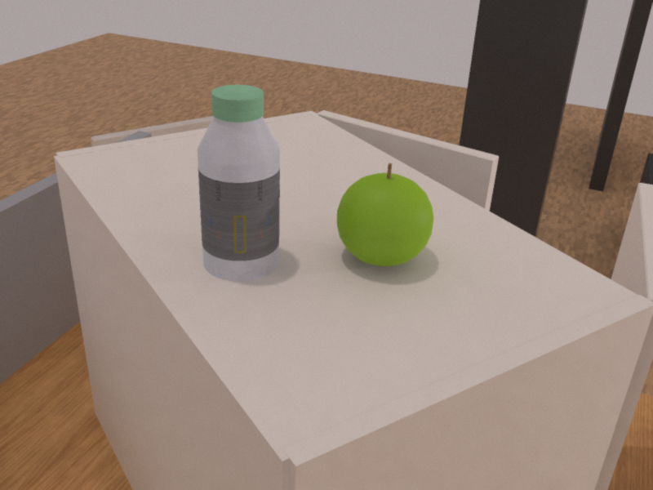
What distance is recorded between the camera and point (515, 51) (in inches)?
86.53

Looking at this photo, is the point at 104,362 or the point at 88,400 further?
the point at 88,400

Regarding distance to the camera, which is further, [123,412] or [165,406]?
[123,412]

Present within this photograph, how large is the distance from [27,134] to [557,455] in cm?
399.3

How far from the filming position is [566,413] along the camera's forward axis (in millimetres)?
434

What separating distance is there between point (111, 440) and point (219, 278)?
0.343 metres

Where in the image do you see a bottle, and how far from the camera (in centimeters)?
(239,187), 40.6 centimeters

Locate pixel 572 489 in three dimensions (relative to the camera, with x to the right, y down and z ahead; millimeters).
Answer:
(175, 174, 493)

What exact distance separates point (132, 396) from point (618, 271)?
42.8 centimetres

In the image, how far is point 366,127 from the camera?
2.294 feet

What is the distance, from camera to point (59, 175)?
597mm

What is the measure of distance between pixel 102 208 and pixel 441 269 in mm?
254

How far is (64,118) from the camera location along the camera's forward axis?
13.688 feet

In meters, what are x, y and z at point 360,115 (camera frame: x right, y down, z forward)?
(0.217, -0.828, 4.443)

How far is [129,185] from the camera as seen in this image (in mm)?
554

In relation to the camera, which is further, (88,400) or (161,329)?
(88,400)

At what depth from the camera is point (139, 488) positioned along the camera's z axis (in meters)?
0.624

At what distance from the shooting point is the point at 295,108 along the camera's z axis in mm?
4516
